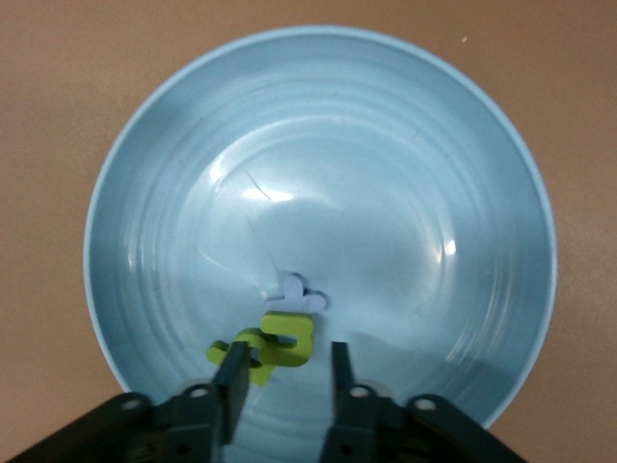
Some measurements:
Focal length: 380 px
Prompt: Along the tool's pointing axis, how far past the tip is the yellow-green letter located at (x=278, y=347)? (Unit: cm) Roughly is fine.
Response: 1 centimeter

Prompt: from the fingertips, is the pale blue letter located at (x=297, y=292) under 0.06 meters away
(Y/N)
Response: Y

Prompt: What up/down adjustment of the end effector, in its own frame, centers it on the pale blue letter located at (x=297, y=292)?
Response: up: 0.034 meters

